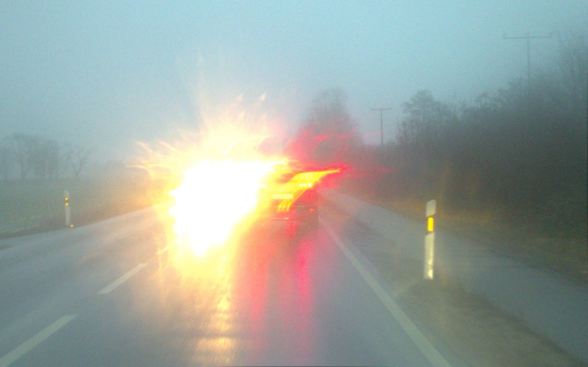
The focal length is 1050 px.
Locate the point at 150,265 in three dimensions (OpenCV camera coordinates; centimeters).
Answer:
(-217, 131, 1609)

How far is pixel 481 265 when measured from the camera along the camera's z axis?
14.2 meters

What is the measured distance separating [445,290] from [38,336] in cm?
645

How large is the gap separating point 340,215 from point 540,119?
6663mm

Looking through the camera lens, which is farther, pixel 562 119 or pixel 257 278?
pixel 562 119

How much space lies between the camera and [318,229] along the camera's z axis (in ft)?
80.0

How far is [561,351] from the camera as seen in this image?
9.56 metres

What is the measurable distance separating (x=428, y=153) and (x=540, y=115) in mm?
18271

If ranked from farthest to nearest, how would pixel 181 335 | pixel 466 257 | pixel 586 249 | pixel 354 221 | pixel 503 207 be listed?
pixel 503 207, pixel 354 221, pixel 586 249, pixel 466 257, pixel 181 335

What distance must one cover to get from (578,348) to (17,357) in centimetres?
494

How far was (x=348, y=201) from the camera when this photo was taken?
24.3 m

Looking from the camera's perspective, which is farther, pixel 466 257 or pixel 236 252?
pixel 236 252

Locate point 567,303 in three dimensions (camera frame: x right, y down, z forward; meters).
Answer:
(3.44, 1.54, 13.12)

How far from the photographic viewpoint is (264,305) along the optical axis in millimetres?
24314

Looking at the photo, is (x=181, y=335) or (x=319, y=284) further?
(x=319, y=284)

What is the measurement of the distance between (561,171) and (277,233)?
7111 millimetres

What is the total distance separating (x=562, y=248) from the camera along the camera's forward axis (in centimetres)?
2189

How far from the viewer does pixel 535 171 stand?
25721mm

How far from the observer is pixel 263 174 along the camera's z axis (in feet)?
80.5

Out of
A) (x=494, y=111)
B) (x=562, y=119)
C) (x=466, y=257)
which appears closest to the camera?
(x=466, y=257)

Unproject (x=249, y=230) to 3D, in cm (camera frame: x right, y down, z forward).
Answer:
(-97, 115, 2412)

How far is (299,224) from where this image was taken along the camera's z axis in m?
24.4

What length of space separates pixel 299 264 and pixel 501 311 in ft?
41.9
